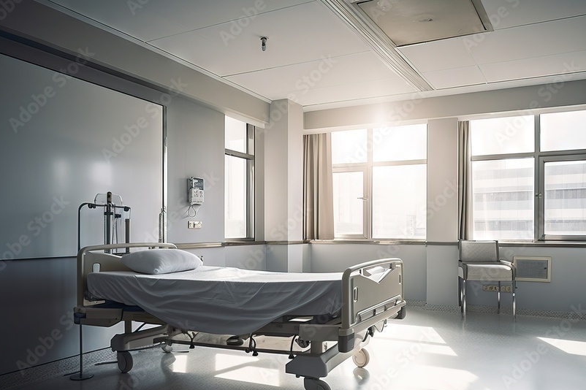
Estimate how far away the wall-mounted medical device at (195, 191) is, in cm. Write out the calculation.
Edge pixels: (195, 177), (195, 205)
Physical span ~ 29.8 cm
Apparent span = 205 - 177 = 28 px
Focal length ~ 460 px
Depth = focal length * physical span / apparent span = 460 * 29.8 / 28 = 489.6 cm
